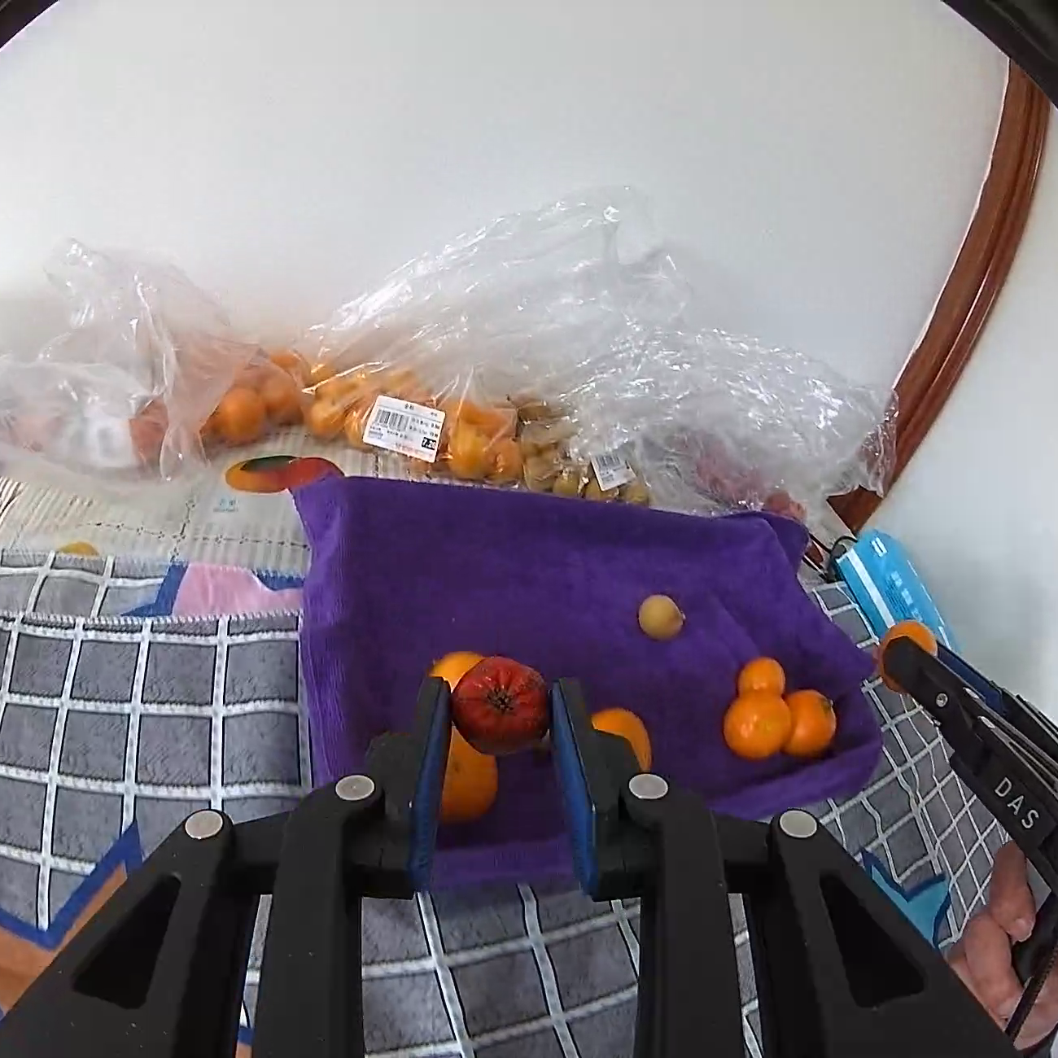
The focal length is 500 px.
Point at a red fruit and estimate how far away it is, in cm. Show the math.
Position in the image: (500, 699)
Edge pixels: (494, 657), (504, 754)
Span in pixels = √((504 − 494)² + (754 − 657)²) = 98 px
Real span ≈ 2.4 cm
Depth = focal length × real span / span in pixels = 500 × 2.4 / 98 = 12.2 cm
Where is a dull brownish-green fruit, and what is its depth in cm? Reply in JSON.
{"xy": [658, 615], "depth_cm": 28.6}
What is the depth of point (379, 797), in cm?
7.5
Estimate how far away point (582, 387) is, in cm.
36.6
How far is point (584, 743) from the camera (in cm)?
9.2
